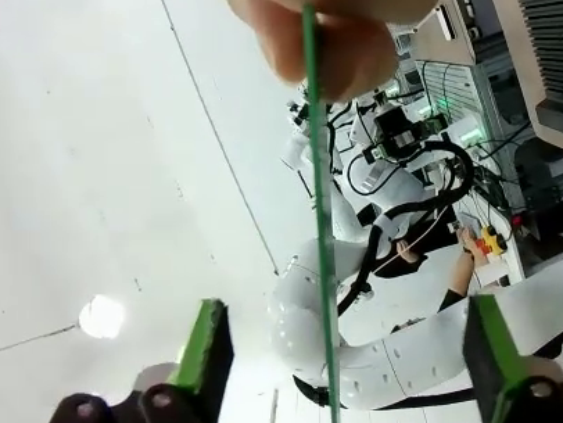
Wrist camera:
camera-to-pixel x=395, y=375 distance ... 0.75 m.
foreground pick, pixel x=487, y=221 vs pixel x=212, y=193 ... Pixel x=487, y=221.
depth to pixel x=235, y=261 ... 5.69 m.
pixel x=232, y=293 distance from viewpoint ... 5.83 m.
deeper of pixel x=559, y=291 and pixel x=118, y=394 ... Pixel x=118, y=394.
